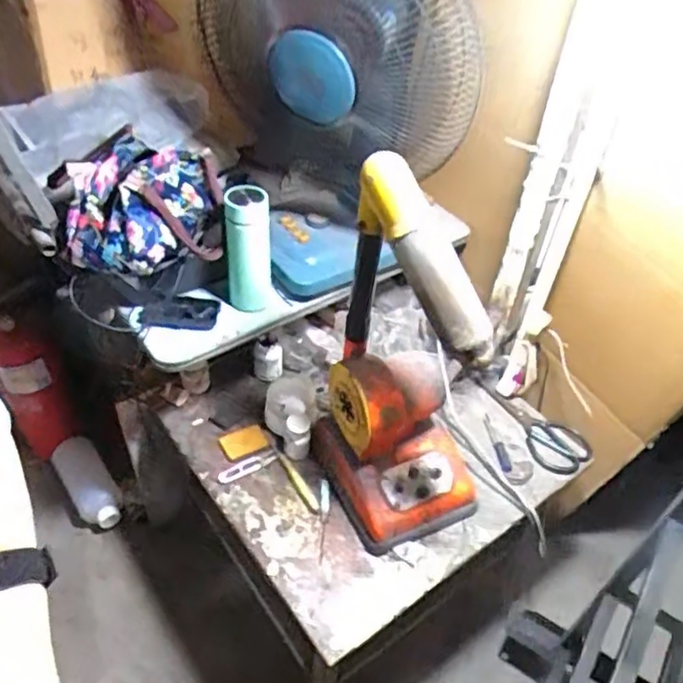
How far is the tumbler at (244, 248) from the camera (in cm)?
95.4
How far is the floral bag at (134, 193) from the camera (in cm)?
93.0
